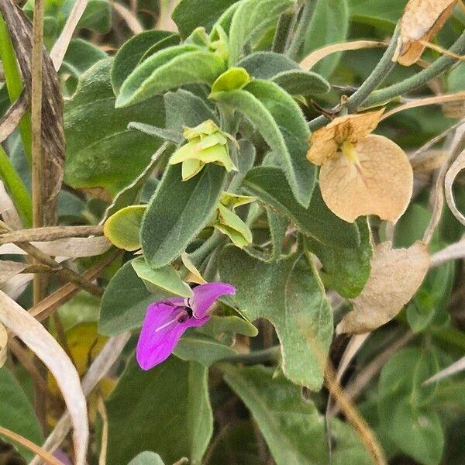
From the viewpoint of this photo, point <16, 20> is 23.6 cm away.
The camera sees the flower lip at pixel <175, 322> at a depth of 22.2 cm.
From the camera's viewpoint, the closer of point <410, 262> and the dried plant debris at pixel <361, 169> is the dried plant debris at pixel <361, 169>.
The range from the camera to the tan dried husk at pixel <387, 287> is 23.5 cm.
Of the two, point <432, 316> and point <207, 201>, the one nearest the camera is point <207, 201>.
